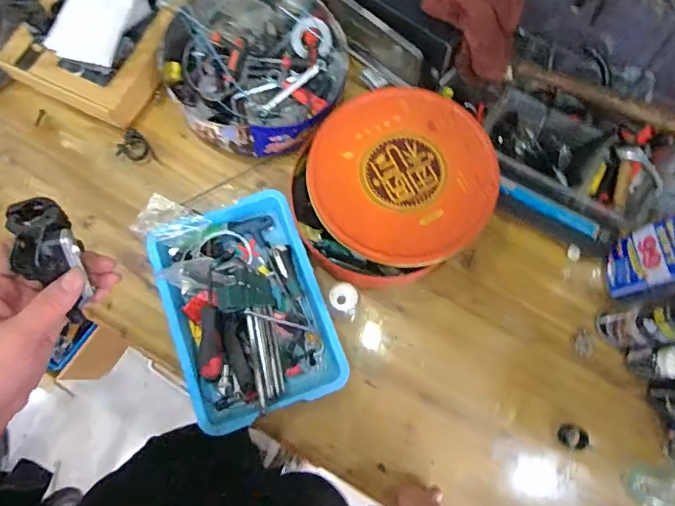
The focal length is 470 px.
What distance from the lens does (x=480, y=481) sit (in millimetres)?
718

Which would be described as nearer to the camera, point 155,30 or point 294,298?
point 294,298

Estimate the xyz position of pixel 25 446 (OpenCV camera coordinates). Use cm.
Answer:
(-89.3, 55.5, 133.6)

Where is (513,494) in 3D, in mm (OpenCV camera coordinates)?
(266, 364, 702)

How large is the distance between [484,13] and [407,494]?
25.52 inches

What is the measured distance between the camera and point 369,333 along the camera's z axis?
72.5cm

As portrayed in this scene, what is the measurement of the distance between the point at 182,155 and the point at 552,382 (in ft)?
2.311

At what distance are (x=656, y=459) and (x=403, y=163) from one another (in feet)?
1.918

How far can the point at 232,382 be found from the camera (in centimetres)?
67.9

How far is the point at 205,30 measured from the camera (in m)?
0.768

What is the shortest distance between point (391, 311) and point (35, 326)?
0.502 metres

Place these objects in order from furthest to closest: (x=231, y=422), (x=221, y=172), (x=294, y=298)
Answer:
(x=221, y=172) → (x=294, y=298) → (x=231, y=422)

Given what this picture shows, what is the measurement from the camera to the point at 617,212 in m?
0.747

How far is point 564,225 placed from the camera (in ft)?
2.451

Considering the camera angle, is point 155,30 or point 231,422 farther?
point 155,30

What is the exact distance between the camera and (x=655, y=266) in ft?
2.132

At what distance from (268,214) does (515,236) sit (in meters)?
0.407

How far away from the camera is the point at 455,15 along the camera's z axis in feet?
2.120

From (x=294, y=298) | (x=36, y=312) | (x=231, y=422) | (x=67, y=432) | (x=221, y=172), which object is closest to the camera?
(x=36, y=312)

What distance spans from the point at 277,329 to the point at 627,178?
24.19 inches

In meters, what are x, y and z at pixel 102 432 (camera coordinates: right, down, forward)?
(-0.702, 0.539, 1.394)

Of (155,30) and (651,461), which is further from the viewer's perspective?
(155,30)

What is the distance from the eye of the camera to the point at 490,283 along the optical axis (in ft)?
2.503
